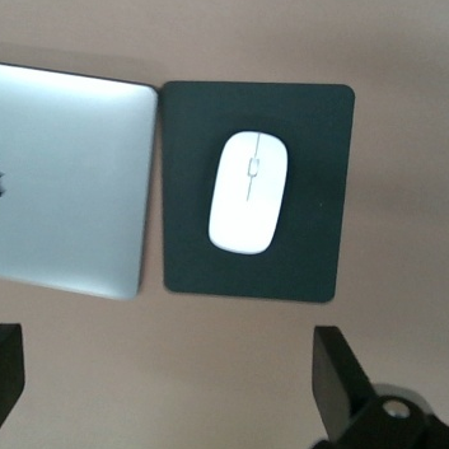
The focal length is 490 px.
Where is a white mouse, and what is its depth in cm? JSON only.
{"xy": [249, 185], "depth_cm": 42.1}
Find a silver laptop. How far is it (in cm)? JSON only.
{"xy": [0, 171], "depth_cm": 45.4}
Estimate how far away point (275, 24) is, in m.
0.40
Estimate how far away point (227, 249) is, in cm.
45.6
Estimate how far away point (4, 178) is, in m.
0.46
